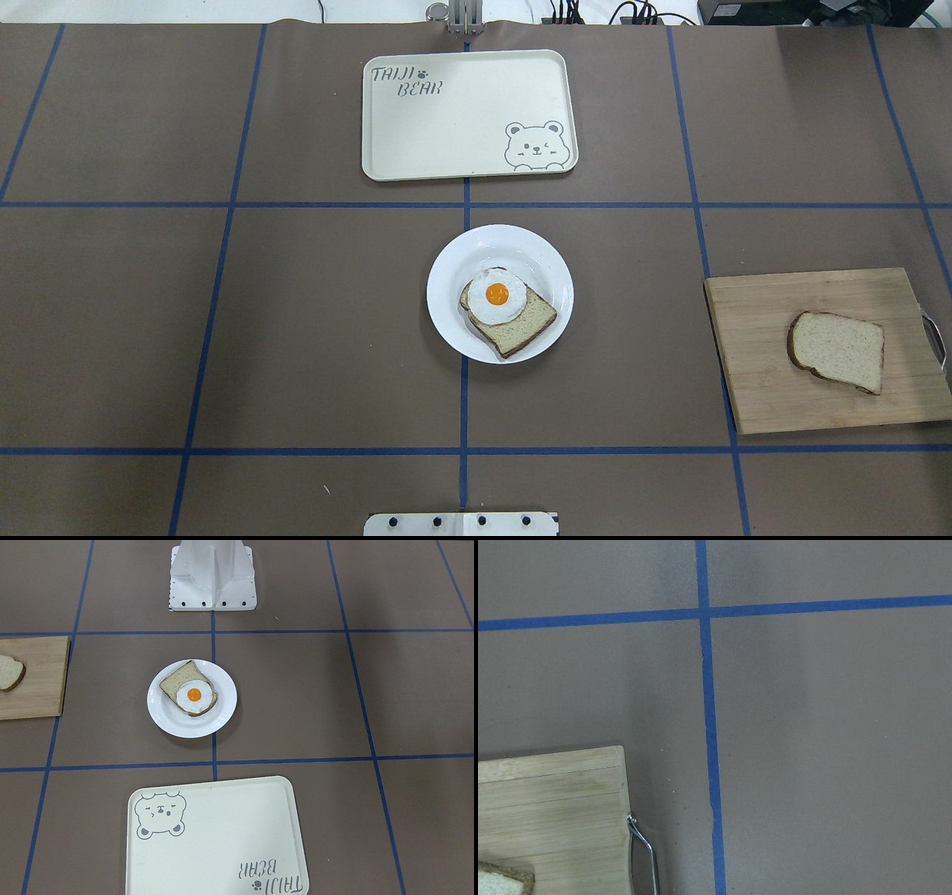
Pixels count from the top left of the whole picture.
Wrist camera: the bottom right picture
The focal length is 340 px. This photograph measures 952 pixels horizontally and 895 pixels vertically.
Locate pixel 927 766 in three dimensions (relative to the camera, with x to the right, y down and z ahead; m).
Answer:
(0.209, 0.050, 0.335)

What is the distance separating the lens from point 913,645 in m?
0.340

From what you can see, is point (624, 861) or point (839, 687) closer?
point (624, 861)

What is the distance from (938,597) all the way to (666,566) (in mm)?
275

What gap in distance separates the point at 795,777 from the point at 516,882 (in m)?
0.268

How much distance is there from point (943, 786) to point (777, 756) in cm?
16.7

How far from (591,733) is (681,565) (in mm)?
186

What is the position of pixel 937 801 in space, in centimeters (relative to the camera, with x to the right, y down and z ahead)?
(21.8, 8.4, 33.4)

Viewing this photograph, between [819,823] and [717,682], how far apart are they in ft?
0.549

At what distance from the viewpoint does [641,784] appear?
0.324m

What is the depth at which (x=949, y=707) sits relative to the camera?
0.339 meters

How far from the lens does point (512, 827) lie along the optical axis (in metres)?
0.302

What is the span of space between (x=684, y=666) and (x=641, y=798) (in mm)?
133

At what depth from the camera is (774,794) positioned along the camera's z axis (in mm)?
328

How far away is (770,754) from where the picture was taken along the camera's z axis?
0.330 m

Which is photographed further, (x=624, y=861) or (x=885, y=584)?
(x=885, y=584)

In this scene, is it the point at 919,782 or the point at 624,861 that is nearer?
the point at 624,861

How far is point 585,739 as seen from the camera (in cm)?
32.4

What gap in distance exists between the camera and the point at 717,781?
32.7 cm

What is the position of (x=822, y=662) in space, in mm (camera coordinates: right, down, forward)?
(106, -53, 336)

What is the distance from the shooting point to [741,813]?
32.6 cm
